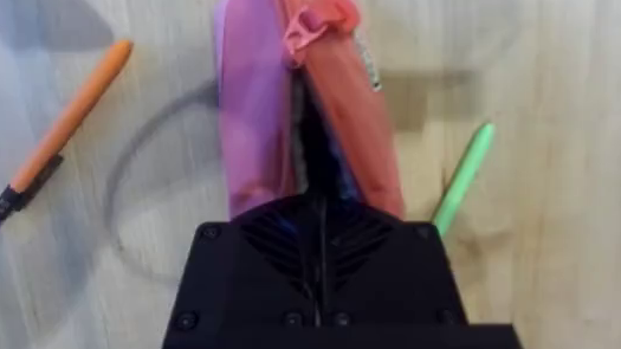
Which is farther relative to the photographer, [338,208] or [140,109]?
[140,109]

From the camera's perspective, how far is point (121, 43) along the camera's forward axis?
24.7 cm

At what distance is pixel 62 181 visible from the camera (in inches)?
10.63

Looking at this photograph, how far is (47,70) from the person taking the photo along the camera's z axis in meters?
0.254

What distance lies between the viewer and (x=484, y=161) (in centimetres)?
27.5

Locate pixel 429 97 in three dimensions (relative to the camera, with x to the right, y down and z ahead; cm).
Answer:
(7.3, -4.7, 26.4)

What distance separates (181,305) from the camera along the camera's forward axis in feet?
0.440

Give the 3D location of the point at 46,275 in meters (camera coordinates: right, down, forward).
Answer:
(-0.172, 0.066, 0.285)

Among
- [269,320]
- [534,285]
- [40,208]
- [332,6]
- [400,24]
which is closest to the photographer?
[269,320]

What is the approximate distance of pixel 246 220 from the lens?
0.173m

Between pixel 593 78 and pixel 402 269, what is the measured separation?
207 mm

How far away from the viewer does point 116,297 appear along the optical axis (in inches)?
11.43

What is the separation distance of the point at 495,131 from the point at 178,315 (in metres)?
0.220

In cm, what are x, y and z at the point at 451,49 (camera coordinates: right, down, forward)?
(8.4, -7.5, 25.8)

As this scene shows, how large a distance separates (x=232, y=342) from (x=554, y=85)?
0.812 ft

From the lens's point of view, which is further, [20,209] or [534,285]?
[534,285]

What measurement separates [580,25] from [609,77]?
3.8 centimetres

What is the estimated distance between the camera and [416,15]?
0.829ft

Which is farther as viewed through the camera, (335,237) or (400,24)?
(400,24)

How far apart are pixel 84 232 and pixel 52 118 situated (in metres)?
0.074

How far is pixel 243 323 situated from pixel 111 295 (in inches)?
7.96

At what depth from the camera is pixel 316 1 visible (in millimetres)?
189

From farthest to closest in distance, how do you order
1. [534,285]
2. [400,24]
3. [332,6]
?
[534,285] > [400,24] > [332,6]
